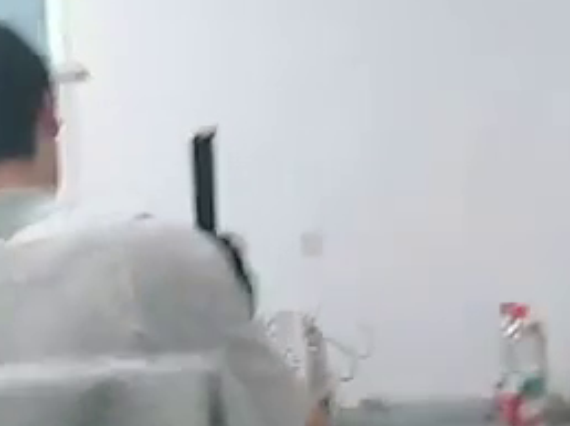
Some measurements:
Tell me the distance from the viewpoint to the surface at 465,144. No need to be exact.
1.9 m
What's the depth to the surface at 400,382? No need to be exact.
1.9 m
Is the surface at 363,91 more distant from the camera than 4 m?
no
